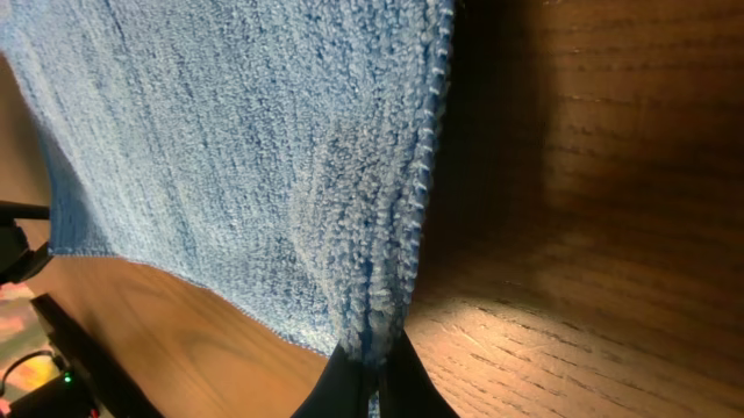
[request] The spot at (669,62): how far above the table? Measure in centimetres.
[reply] It's 0.0 cm up.
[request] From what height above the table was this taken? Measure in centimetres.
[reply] The camera is at 7.8 cm.
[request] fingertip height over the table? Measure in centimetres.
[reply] The drop is 2.2 cm.
